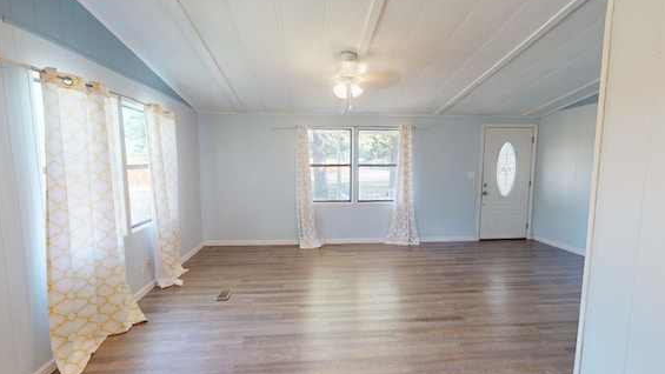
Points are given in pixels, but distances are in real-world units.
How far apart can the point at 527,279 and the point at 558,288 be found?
32cm

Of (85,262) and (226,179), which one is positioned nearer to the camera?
(85,262)

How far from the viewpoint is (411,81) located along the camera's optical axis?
3.61 m

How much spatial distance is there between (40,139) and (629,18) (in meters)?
3.30

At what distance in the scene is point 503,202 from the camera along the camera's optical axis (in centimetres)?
528

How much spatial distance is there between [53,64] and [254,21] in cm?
144

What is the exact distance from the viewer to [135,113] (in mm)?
3111

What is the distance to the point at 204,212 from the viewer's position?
4901 millimetres

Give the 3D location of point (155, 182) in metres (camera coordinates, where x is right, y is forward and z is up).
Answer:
(-1.95, 3.18, 0.04)

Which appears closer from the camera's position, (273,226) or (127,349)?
(127,349)

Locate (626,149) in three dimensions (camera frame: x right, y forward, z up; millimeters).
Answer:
(1294, 1281, 160)

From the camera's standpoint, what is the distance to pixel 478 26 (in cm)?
247

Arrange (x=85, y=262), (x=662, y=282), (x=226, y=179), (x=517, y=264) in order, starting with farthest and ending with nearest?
1. (x=226, y=179)
2. (x=517, y=264)
3. (x=85, y=262)
4. (x=662, y=282)

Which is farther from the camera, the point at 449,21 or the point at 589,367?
the point at 449,21

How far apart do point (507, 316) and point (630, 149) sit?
195 centimetres

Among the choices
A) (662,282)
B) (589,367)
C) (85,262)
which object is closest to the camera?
(662,282)

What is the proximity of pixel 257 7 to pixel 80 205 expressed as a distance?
1947mm

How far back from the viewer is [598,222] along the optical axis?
141 cm

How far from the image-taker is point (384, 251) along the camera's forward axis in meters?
4.64

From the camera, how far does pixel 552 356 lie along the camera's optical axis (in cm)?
208

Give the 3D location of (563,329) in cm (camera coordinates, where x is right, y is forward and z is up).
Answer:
(195, 242, -122)

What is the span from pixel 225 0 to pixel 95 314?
2.56 meters

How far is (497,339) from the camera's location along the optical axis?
2.29 metres
